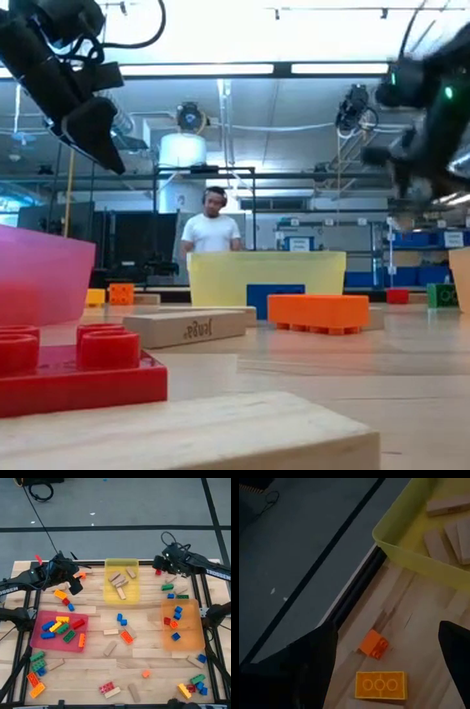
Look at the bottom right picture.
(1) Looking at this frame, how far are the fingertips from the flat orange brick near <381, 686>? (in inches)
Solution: 7.0 inches away.
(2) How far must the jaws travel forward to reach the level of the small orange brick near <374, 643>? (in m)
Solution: Estimated 0.141 meters.
